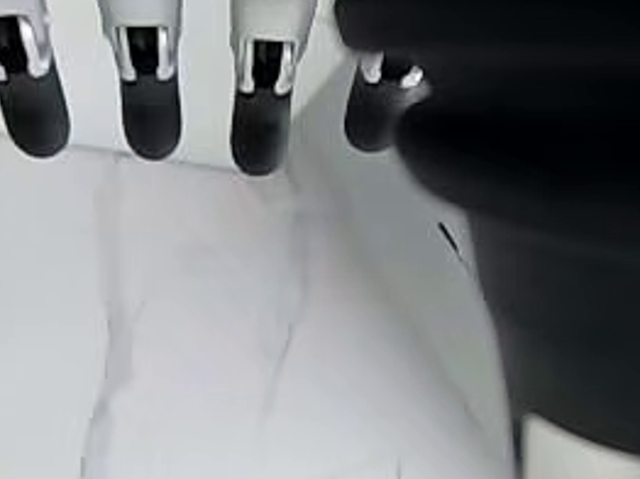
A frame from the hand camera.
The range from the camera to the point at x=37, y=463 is 810 mm.
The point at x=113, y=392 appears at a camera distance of 945 mm.
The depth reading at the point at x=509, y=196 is 63 mm.
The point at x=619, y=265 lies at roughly 60 mm from the camera.
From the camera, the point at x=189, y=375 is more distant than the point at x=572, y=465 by 984 mm.
